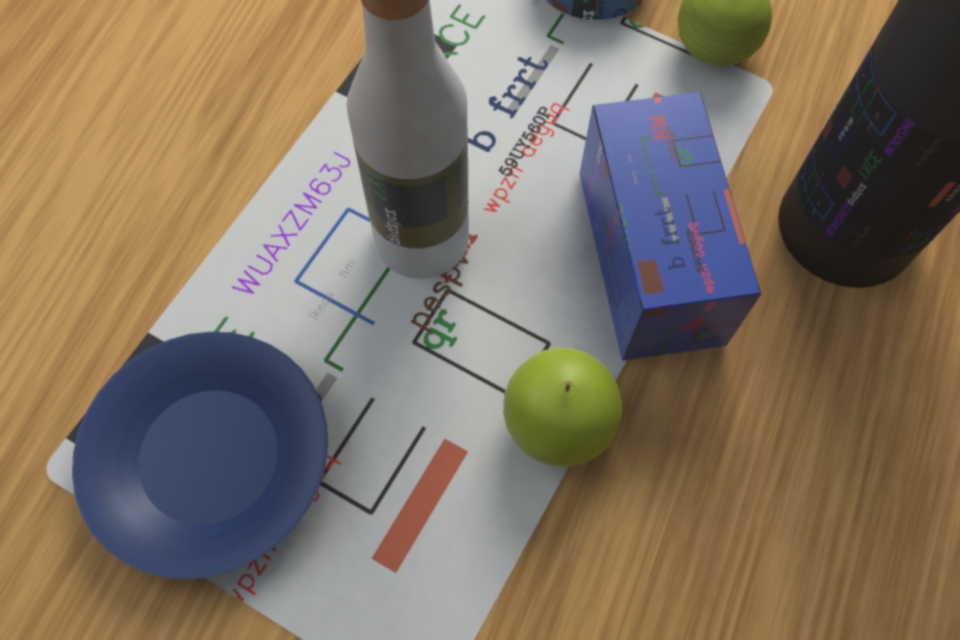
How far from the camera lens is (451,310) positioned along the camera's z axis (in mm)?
567

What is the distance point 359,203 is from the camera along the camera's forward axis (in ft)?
1.96

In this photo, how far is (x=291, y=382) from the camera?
531 millimetres

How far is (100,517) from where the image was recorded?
49.9 cm

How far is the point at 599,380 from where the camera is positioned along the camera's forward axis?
490mm

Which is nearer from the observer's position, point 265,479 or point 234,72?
point 265,479

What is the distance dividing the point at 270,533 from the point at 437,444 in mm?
104

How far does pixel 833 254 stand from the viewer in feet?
1.81

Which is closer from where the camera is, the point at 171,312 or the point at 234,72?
the point at 171,312

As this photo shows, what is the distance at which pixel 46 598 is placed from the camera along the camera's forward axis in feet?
1.64

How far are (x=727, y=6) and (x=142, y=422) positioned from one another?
1.448 ft

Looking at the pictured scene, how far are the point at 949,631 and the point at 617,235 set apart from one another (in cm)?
27.6

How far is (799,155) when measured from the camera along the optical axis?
61.4cm

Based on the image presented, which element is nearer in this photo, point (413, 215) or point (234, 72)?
point (413, 215)

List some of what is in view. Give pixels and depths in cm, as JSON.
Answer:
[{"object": "box", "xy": [665, 227], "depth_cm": 50.5}]

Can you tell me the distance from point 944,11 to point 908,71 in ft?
0.12

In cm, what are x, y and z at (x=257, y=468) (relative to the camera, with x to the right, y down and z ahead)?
(-12.6, 8.4, 52.3)

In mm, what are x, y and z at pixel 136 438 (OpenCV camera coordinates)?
(-195, 67, 527)
